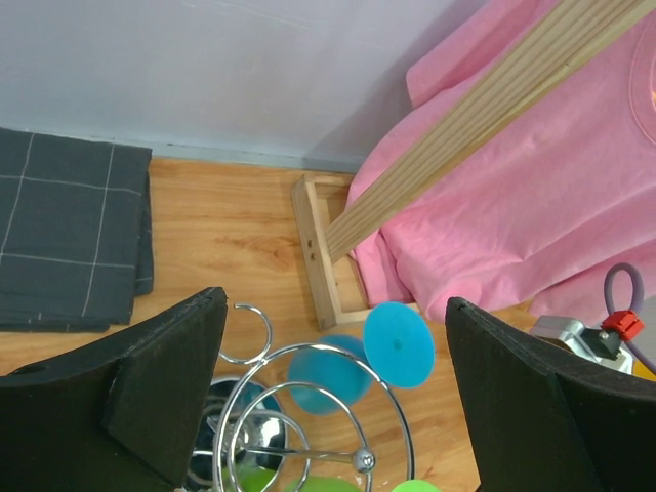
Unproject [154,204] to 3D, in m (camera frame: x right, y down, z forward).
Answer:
(-0.246, -0.062, 0.545)

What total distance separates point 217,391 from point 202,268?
0.163 m

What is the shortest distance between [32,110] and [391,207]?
18.03 inches

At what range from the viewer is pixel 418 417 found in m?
0.602

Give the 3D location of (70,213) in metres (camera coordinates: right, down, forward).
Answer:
(-0.310, -0.042, 0.465)

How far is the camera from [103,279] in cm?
45.3

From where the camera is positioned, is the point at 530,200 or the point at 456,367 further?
the point at 530,200

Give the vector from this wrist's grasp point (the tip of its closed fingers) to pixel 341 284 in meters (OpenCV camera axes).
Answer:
(0.012, 0.036, 0.478)

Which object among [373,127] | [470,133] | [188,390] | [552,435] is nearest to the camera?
[552,435]

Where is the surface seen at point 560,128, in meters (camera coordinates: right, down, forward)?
(0.274, -0.147, 0.481)

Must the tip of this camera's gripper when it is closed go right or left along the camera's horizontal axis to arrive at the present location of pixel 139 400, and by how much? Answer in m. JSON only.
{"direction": "left", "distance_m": 0.042}

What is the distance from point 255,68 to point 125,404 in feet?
1.667

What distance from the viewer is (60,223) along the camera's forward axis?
0.457 m

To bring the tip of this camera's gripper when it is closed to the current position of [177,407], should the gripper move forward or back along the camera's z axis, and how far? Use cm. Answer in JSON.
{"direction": "back", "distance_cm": 4.2}

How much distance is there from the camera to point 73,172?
0.482 metres

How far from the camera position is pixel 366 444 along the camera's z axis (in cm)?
35.1

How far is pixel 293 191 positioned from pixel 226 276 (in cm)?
18.3

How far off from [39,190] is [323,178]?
37.2cm

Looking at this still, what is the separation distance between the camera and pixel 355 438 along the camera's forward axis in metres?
0.543

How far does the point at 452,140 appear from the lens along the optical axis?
0.378 m

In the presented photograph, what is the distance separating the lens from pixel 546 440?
7.6 cm

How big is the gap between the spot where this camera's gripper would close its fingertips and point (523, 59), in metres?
0.279

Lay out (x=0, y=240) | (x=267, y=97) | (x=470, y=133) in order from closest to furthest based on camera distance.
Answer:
(x=470, y=133)
(x=0, y=240)
(x=267, y=97)

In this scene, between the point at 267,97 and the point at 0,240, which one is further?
the point at 267,97

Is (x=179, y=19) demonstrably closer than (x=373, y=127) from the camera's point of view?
Yes

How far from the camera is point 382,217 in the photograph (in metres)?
0.479

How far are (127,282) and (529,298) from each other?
55.8 cm
